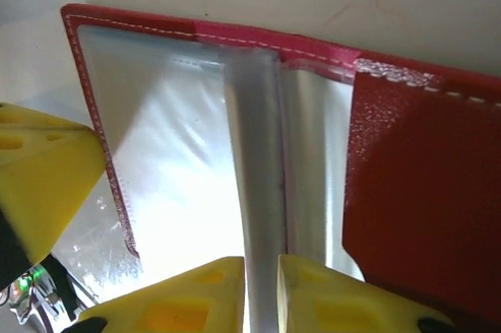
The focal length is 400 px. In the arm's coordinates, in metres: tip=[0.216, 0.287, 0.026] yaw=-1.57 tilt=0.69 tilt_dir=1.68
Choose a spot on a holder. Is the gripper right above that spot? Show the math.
Holder: at (461, 184)
Spot straight below the gripper: (268, 269)
Gap right in the image ~ 0.033 m
Gap up in the image ~ 0.039 m
Image right, in the arm's axes = (cos(yaw), sin(yaw)) = (cos(-1.57), sin(-1.57)) = (0.001, -1.000)
Image up, in the arm's axes = (-sin(yaw), cos(yaw)) = (1.000, 0.001)
Move = gap right * image right + gap up * image up = 0.033 * (0.001, -1.000) + 0.039 * (1.000, 0.001) = (0.039, -0.033) m
Target = tip + move = (0.216, 0.287) + (0.039, -0.033) = (0.255, 0.254) m
Length of the move = sqrt(0.039**2 + (-0.033)**2) = 0.051 m
Lined up (within 0.02 m)? 0.051 >= 0.02, so no
